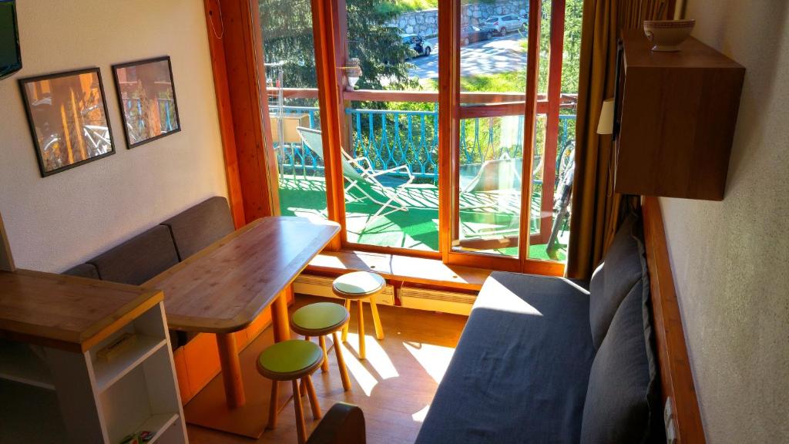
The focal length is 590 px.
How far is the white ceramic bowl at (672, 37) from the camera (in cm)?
178.3
